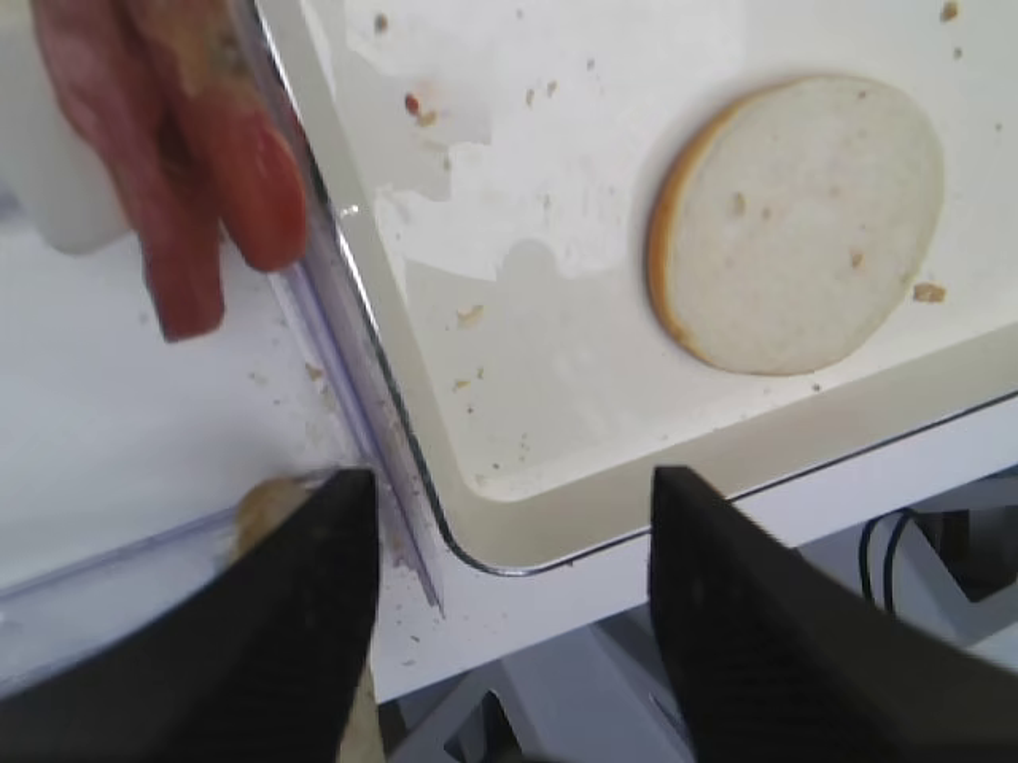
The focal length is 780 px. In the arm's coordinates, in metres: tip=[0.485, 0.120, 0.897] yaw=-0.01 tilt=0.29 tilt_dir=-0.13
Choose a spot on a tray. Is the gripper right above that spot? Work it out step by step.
Tray: pixel (543, 382)
Going straight down, the gripper lands at: (396, 290)
Error right in the image ≈ 0.044 m
Error up in the image ≈ -0.036 m
Image right, in the arm's axes = (cos(yaw), sin(yaw)) = (cos(-0.01), sin(-0.01)) = (1.000, -0.010)
Image up, in the arm's axes = (-sin(yaw), cos(yaw)) = (0.010, 1.000)
Move = error right × image right + error up × image up = 0.044 × (1.000, -0.010) + (-0.036) × (0.010, 1.000) = (0.044, -0.036) m
New position = tip + move = (0.485, 0.120) + (0.044, -0.036) = (0.529, 0.084) m
Length of the move = √(0.044² + (-0.036)²) = 0.057 m
Lined up (within 0.02 m)? 0.057 ≥ 0.02, so no
